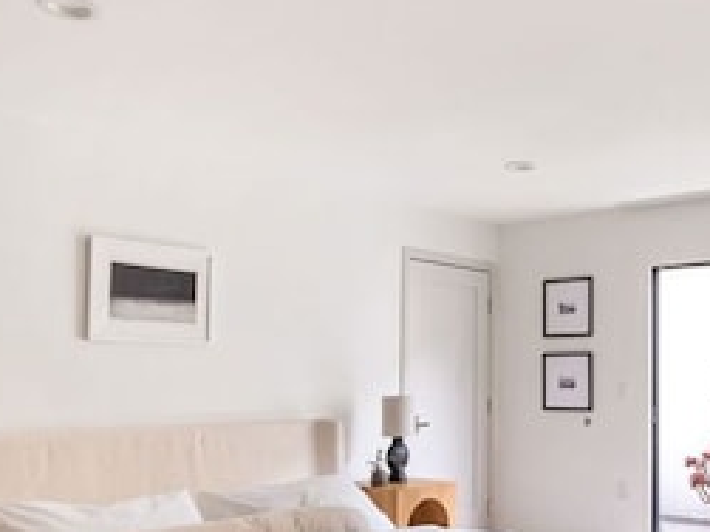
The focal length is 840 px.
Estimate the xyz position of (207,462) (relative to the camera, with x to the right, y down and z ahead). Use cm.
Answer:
(-74, 106, 464)

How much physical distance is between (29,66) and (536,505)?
436 centimetres

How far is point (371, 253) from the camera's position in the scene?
5.83 meters

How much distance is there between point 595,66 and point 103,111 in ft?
7.69

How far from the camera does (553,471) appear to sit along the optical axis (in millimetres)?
6132

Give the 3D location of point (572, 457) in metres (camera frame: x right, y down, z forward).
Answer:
(1.63, 1.43, 6.03)

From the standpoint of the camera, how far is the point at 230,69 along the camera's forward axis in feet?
12.4

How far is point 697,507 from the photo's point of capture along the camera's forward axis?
23.2ft

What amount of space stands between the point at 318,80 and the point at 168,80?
2.08 feet

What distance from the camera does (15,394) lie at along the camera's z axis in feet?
14.1

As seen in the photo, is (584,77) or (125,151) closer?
(584,77)

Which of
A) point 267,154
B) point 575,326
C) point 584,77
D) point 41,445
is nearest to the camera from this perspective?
point 584,77

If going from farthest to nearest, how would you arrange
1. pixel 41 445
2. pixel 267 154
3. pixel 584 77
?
1. pixel 267 154
2. pixel 41 445
3. pixel 584 77

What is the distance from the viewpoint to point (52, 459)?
420cm

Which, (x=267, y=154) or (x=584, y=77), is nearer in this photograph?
(x=584, y=77)

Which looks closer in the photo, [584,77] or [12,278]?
[584,77]

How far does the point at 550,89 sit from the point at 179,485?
270 centimetres

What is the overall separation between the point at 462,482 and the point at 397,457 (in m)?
1.12

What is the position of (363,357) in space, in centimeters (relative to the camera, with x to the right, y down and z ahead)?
(8, 62, 567)

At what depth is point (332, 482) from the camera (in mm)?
4624

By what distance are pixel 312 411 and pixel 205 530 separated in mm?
1760

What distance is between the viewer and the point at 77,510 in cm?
384

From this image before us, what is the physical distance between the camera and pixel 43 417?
4360 mm
